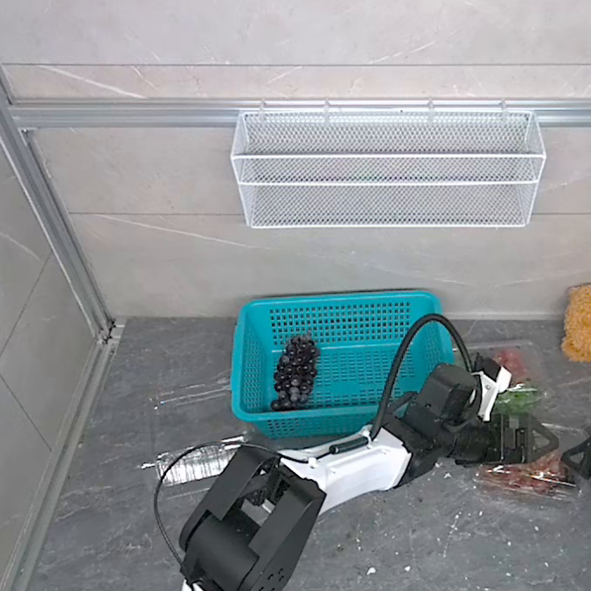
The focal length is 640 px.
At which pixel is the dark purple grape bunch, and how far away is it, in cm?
(294, 373), 110.7 cm
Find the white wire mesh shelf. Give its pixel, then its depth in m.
(290, 177), 0.900 m
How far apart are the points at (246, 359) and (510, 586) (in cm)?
54.4
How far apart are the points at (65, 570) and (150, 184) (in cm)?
61.2
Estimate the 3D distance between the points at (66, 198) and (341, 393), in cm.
56.5
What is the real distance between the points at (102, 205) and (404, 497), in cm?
69.9
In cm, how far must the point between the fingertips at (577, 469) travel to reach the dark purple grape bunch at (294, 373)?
49.1
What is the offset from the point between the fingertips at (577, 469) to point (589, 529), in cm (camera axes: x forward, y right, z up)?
1.5, 2.3, -9.3
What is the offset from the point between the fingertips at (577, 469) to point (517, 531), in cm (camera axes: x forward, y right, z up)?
1.2, -8.6, -9.7
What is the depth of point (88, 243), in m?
1.130
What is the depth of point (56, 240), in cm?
108.1
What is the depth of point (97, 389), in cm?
115.7
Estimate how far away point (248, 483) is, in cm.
57.0
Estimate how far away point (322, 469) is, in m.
0.601
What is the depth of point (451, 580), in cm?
91.0
